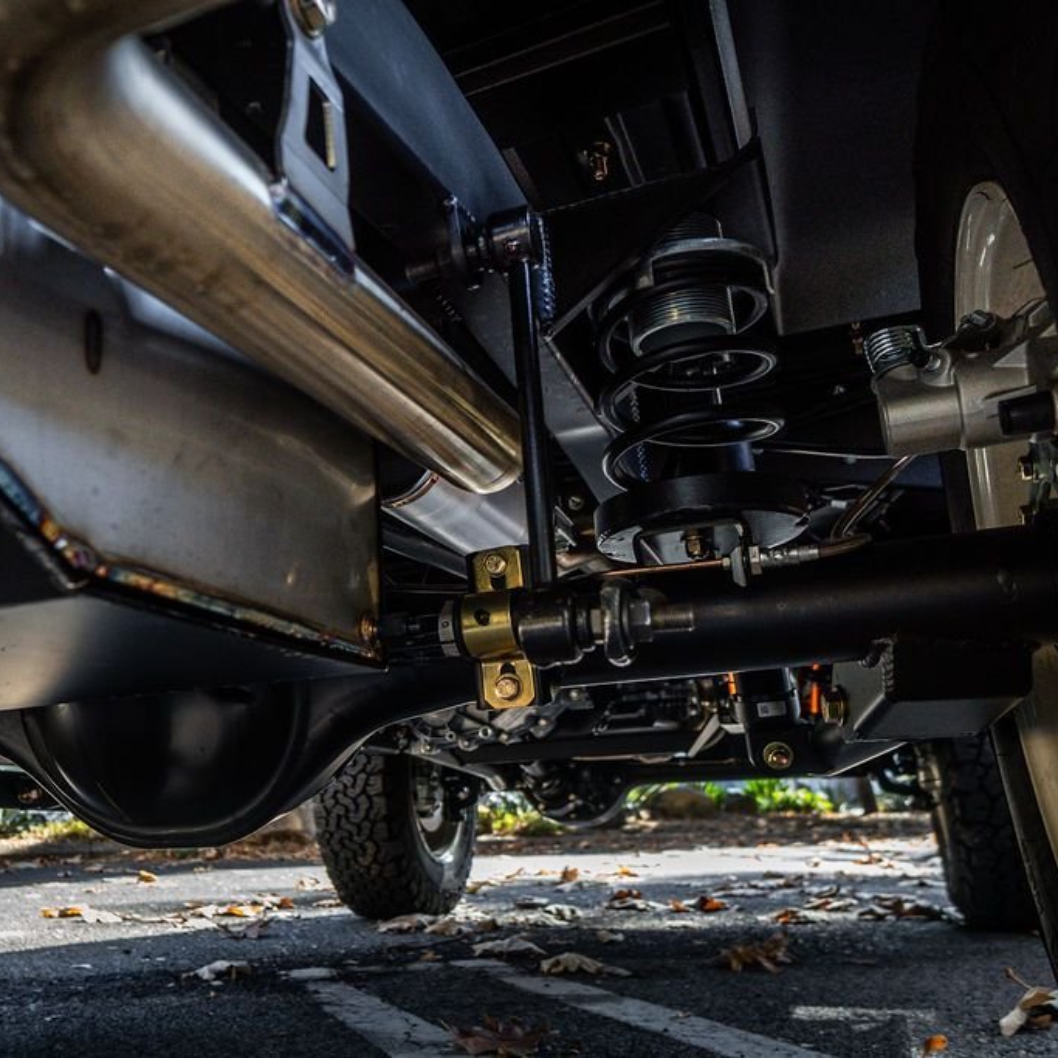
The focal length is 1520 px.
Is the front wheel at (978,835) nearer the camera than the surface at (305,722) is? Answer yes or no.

no

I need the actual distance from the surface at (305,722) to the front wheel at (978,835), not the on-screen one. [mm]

About 2409 millimetres apart.

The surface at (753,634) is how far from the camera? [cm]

Somewhere near 186.1 centimetres.

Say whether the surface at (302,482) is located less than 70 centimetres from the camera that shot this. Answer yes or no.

no

